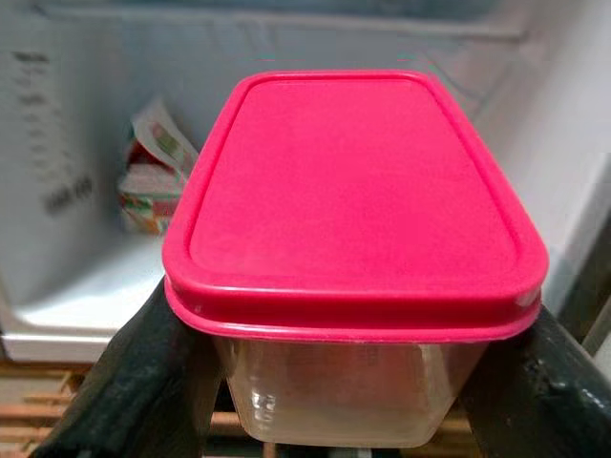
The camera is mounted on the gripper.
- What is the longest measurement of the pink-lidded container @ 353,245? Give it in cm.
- roughly 9.8 cm
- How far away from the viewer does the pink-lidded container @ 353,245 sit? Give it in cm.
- roughly 6.3 cm
